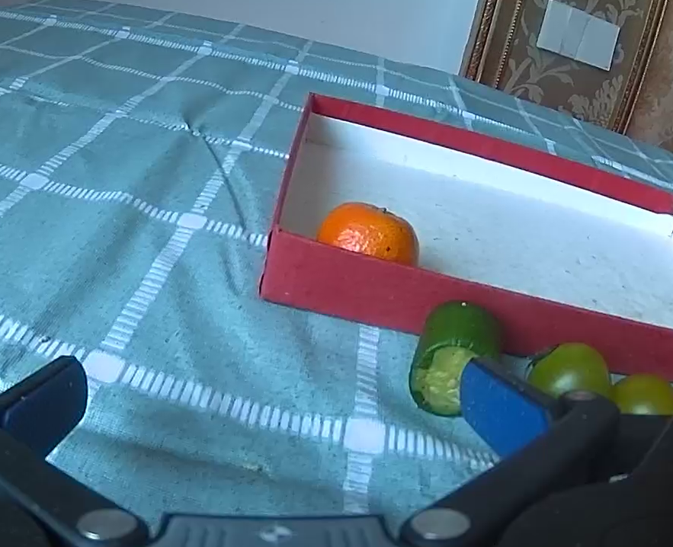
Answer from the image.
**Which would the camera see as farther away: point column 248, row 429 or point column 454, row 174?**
point column 454, row 174

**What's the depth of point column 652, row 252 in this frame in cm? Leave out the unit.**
37.4

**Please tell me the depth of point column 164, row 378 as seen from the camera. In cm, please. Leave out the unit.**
18.6

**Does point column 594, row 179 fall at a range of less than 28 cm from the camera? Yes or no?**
No

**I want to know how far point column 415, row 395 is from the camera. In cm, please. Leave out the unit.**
20.6

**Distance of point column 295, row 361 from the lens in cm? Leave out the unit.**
21.0

